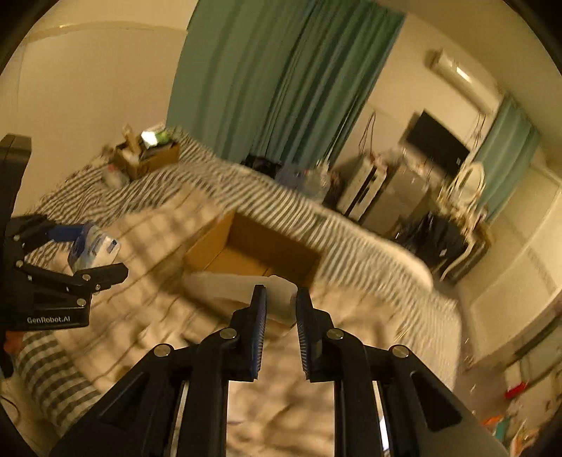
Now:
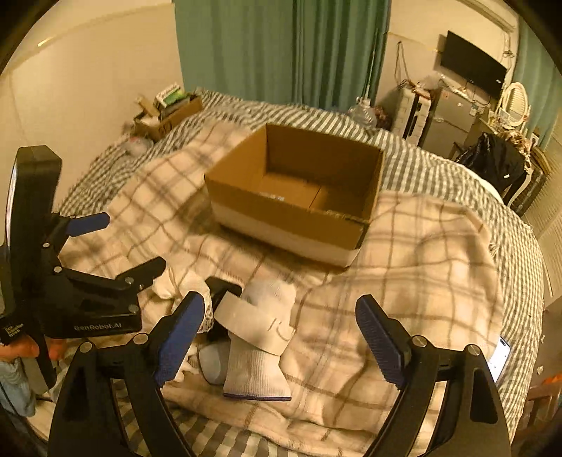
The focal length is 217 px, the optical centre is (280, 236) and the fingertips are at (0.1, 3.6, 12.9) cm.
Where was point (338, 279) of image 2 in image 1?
[274, 346]
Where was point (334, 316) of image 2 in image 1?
[269, 372]
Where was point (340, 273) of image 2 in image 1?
[275, 341]
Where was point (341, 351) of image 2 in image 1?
[273, 396]
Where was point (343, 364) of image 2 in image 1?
[273, 404]
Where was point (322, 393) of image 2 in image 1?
[260, 422]
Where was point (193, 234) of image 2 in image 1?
[163, 292]
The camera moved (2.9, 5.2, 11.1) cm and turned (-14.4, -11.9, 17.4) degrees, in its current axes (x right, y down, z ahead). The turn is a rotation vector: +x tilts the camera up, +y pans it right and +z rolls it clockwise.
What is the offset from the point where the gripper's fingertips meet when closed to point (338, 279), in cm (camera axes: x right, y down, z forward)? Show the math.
In image 1: (274, 346)
Lens distortion: small
Without the rotation = (274, 346) rotated by (14.4, 11.9, -17.4) degrees = (341, 277)
Shift in x = 341 - 338 = 3 px, too small to triangulate
Depth by eye ≈ 27.7 cm
Right of the camera ≈ 7.7 cm
Down from the camera ≈ 5.7 cm
Offset = (right, down, depth) - fingertips = (7.7, 5.7, 27.7) - (0.1, 3.6, 12.9) = (7.6, 2.1, 14.8) cm
Between the fingers? no
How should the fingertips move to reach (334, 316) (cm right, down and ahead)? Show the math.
In image 1: (269, 372)
Lens distortion: too large to triangulate
Depth by eye ≈ 22.8 cm
Right of the camera ≈ 6.1 cm
Down from the camera ≈ 9.1 cm
Offset = (right, down, depth) - fingertips = (6.1, 9.1, 22.8) - (0.1, 3.6, 12.9) = (6.0, 5.5, 9.9) cm
Between the fingers? no
